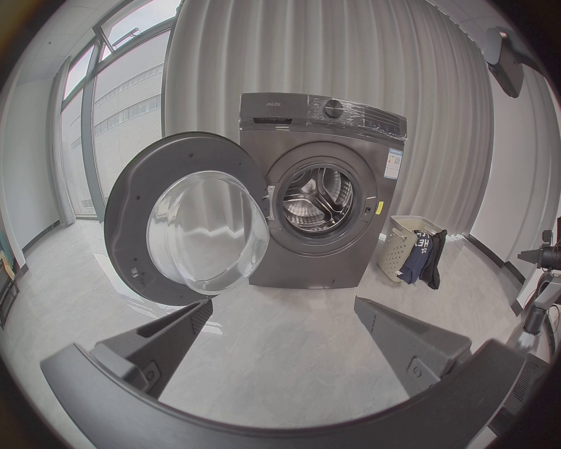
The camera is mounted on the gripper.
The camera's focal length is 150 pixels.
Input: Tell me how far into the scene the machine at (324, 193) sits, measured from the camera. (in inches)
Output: 31.5 in
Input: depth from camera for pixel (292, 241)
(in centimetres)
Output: 62.2 cm
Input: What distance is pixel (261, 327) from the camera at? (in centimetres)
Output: 57.0 cm
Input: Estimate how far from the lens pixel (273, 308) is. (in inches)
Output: 26.0 in
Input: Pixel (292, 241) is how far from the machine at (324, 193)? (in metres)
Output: 0.353 m
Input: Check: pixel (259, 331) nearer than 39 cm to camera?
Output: no
